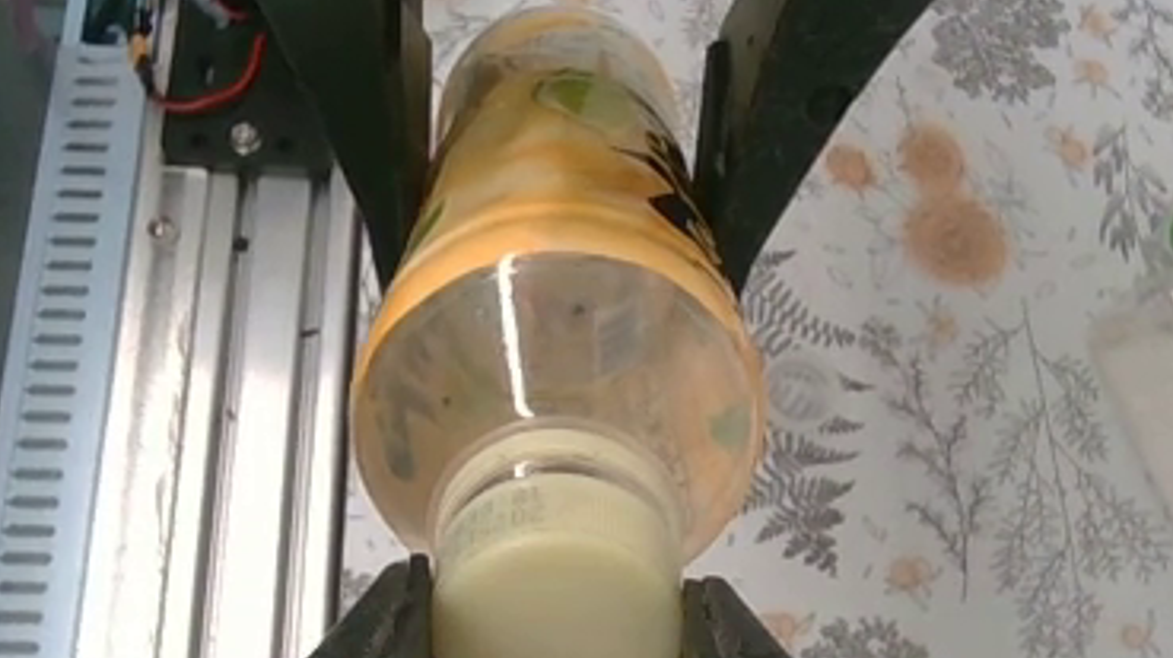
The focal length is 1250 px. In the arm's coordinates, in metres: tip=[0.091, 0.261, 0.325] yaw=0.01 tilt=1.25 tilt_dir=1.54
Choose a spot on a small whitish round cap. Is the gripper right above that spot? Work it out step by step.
Small whitish round cap: at (554, 589)
Where the gripper would land: (563, 600)
Offset right in the picture ~ -0.002 m
Offset up in the picture ~ -0.001 m
Picture right, in the arm's axes = (cos(yaw), sin(yaw)) = (cos(0.01), sin(0.01)) = (1.000, 0.010)
Picture up, in the arm's axes = (-sin(yaw), cos(yaw)) = (-0.010, 1.000)
Move = offset right * picture right + offset up * picture up = -0.002 * (1.000, 0.010) + (-0.001) * (-0.010, 1.000) = (-0.002, -0.001) m
Target = tip + move = (0.091, 0.261) + (-0.002, -0.001) = (0.089, 0.260) m
Distance to move = sqrt((-0.002)**2 + (-0.001)**2) = 0.002 m
Lined up (within 0.02 m)? 0.002 < 0.02, so yes
